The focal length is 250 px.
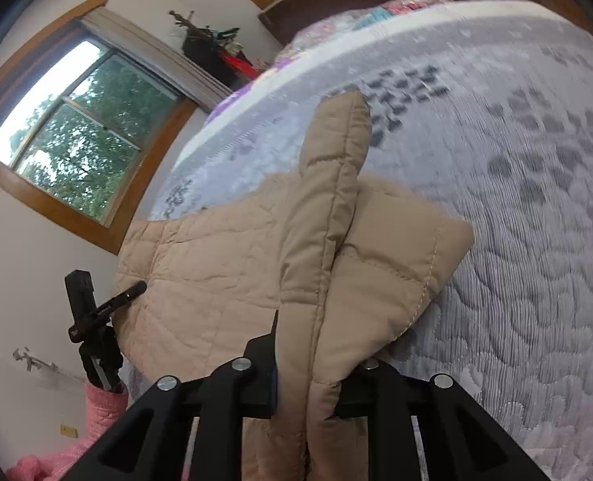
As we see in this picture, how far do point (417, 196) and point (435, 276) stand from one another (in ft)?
0.34

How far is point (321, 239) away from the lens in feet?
0.30

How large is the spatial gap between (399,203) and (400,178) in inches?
3.84

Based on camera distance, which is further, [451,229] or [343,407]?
[451,229]

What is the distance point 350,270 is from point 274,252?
0.11 meters

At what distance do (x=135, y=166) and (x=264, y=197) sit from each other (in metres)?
1.77

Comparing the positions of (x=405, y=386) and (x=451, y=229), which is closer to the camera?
(x=405, y=386)

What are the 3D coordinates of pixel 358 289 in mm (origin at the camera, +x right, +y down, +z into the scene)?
(23, 18, 88)

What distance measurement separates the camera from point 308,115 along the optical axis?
13.27 inches

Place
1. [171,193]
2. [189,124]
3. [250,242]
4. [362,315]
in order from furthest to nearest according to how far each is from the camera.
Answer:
[189,124] → [171,193] → [250,242] → [362,315]

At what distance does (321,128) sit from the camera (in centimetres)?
10.9

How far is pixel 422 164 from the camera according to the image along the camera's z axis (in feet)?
0.58

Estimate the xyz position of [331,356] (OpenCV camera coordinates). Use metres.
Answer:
(0.012, 0.039, 0.076)

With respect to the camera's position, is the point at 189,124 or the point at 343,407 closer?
the point at 343,407

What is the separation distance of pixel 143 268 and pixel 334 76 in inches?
18.26

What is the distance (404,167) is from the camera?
188 mm

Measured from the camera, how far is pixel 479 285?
116 millimetres

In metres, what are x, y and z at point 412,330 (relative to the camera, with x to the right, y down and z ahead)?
(0.072, 0.056, 0.134)

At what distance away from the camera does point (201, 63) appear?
1.70 metres

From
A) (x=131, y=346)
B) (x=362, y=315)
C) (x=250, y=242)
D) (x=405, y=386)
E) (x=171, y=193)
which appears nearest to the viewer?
(x=405, y=386)

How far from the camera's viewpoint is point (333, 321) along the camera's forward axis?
0.274 feet

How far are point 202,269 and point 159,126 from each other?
1.99m

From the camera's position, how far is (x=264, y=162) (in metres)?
0.36
